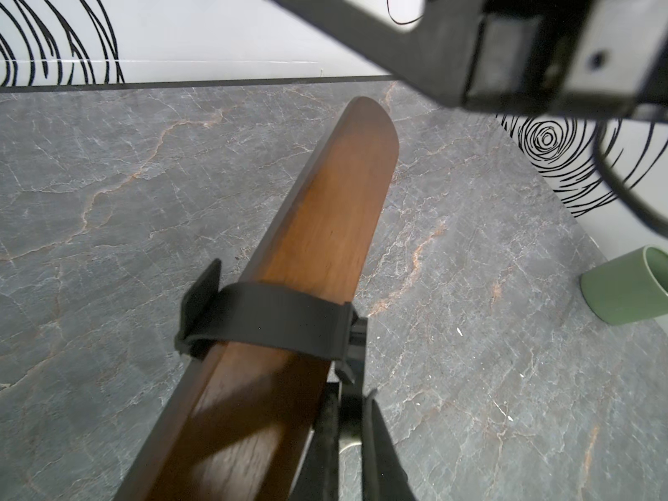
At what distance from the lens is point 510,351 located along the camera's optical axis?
12.15 inches

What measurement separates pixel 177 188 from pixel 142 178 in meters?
0.03

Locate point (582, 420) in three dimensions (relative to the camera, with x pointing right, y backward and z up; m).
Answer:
(0.277, -0.294, -0.177)

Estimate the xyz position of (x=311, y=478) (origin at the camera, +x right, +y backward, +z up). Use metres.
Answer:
(-0.005, -0.061, -0.047)

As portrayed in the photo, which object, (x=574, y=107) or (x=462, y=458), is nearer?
(x=574, y=107)

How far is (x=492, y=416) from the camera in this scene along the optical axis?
0.886 feet

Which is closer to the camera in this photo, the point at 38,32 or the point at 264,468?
the point at 264,468

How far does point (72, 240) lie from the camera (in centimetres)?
24.7

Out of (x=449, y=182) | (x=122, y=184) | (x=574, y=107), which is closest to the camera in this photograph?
(x=574, y=107)

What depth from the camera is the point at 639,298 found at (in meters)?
0.33

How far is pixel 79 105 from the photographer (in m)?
0.30

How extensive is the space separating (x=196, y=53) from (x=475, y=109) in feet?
1.36

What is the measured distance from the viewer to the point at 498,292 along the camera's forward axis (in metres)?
0.34

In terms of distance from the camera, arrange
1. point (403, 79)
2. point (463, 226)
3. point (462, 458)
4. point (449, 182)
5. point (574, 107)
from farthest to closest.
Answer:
point (449, 182) > point (463, 226) > point (462, 458) > point (403, 79) > point (574, 107)

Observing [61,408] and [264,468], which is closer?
[264,468]

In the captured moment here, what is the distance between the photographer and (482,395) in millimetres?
276

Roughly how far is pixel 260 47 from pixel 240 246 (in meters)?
0.28

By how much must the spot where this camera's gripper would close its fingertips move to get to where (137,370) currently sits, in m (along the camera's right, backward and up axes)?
(-0.152, -0.123, -0.033)

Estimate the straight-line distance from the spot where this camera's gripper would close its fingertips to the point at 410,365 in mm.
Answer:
199

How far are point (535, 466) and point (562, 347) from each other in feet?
0.46

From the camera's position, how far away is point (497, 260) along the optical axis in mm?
366

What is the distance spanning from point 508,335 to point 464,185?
211 mm

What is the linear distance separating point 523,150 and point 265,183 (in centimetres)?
53.8

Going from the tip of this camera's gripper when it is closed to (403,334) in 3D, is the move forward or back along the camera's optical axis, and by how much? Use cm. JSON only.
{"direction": "forward", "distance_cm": 19.0}

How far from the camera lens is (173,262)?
25.9cm

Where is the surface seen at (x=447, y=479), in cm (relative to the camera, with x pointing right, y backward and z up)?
(9.9, -23.5, -18.6)

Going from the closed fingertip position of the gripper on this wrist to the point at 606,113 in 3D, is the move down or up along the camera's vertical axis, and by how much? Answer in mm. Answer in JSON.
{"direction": "up", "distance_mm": 77}
